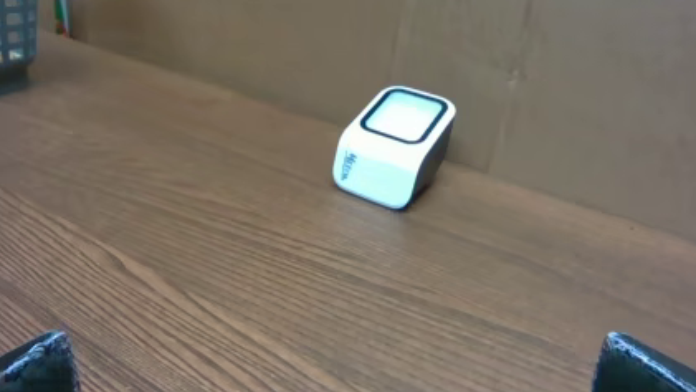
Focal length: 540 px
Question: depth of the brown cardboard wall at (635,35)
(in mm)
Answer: 528

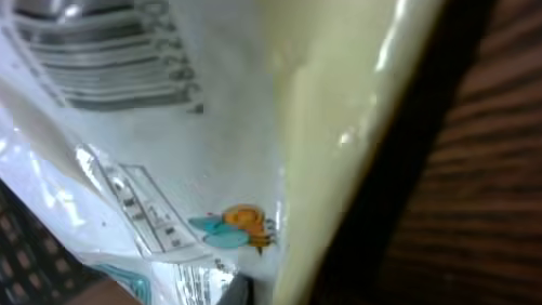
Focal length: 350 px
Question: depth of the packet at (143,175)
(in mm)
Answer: 101

